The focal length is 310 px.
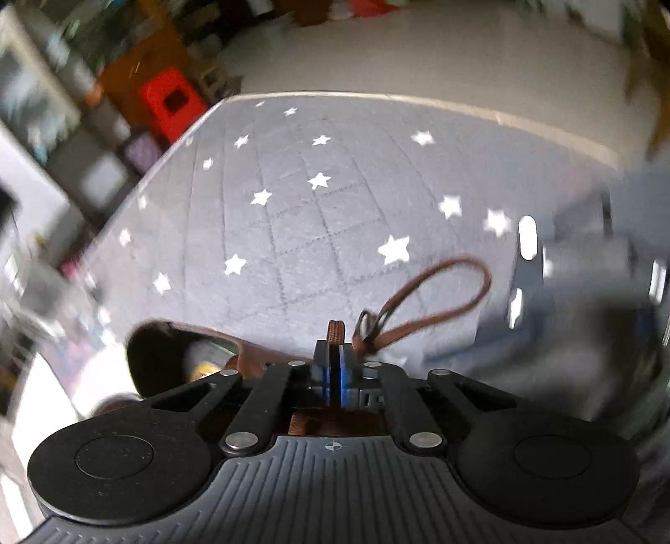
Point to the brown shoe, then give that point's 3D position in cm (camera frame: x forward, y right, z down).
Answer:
[168, 360], at (18.5, -11.1, 5.8)

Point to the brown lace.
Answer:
[335,331]

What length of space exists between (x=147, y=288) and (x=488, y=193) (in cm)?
36.5

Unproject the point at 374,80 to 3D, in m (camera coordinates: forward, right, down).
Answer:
(1.733, 0.266, -1.260)

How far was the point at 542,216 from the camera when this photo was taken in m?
0.23

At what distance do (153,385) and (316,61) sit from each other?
261.6 cm

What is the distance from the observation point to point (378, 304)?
232 millimetres

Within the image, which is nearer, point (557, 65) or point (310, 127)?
point (310, 127)

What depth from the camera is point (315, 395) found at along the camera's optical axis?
9.9 centimetres

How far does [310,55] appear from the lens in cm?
220.2

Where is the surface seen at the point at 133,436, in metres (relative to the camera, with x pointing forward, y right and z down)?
(0.053, -0.045, 0.037)

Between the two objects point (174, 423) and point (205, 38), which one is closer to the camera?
point (174, 423)

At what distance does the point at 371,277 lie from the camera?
245 millimetres

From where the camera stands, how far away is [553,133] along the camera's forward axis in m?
0.28

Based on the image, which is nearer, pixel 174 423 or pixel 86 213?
pixel 174 423

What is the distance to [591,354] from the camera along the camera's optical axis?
16.3 centimetres

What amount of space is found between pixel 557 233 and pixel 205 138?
1.624 feet

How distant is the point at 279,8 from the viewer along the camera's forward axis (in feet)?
9.97

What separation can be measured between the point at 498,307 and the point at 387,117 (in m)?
0.27
